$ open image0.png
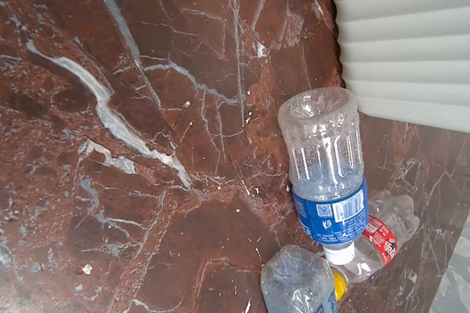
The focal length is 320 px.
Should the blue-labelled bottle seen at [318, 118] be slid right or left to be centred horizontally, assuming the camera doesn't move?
Left.
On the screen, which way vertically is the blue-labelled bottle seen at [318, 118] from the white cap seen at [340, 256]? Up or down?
Up.
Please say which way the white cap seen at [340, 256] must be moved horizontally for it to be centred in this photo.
Left.
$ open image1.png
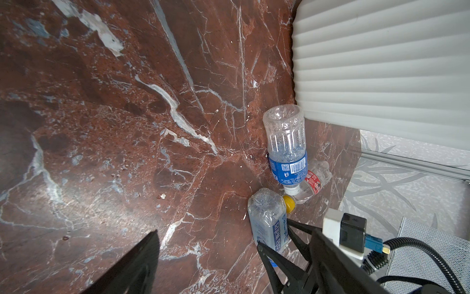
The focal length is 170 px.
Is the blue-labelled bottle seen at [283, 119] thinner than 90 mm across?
Yep.
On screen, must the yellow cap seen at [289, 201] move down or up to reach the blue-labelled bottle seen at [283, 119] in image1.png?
Up.
